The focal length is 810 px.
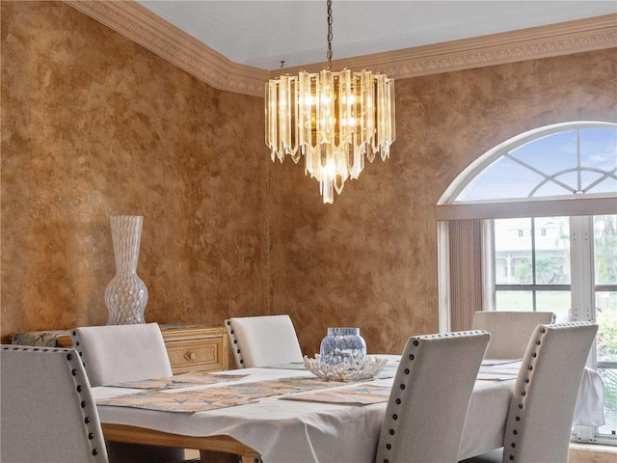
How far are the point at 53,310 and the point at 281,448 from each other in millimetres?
2924

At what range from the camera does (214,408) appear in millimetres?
2480

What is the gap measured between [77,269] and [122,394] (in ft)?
7.41

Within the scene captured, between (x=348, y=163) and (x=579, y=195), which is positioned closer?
(x=348, y=163)

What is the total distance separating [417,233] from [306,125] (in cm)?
230

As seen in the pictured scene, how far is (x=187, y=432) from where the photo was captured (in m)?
2.41

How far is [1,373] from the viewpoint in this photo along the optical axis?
2.18m

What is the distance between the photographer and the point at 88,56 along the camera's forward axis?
510 centimetres

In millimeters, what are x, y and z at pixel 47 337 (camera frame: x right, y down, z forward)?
(-1390, 563, 4336)

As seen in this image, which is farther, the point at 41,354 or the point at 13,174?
the point at 13,174

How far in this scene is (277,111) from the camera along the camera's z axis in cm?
378

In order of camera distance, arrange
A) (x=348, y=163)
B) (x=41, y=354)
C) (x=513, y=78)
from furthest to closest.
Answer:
(x=513, y=78)
(x=348, y=163)
(x=41, y=354)

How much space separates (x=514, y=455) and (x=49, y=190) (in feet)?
10.1

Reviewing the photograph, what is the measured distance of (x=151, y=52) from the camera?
557 cm

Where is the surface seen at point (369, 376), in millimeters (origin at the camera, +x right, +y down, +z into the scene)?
(248, 588, 3297)

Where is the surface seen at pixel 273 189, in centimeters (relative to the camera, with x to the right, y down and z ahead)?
(-28, -33, 643)

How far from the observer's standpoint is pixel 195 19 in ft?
17.5

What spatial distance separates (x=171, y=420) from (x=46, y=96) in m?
2.95

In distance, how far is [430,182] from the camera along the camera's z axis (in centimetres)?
573

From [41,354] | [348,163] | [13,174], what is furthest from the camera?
[13,174]

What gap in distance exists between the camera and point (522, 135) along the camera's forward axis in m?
5.42

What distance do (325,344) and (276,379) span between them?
0.86 ft

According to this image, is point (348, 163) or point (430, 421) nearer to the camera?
point (430, 421)
